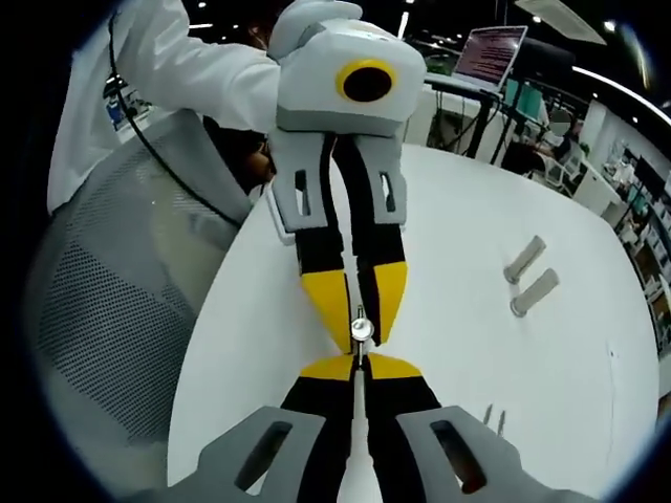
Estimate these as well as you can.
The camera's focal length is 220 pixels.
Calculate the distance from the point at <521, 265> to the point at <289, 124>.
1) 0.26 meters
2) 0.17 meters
1) 0.26 meters
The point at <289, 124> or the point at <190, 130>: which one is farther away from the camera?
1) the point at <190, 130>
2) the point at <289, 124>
1) the point at <190, 130>
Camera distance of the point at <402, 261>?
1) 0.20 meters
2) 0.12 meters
2) 0.12 meters
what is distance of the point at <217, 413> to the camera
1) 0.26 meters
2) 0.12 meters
2) 0.12 meters
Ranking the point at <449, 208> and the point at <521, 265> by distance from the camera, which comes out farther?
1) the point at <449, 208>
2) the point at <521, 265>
1) the point at <449, 208>
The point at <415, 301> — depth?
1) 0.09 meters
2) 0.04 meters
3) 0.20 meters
3) 0.20 meters
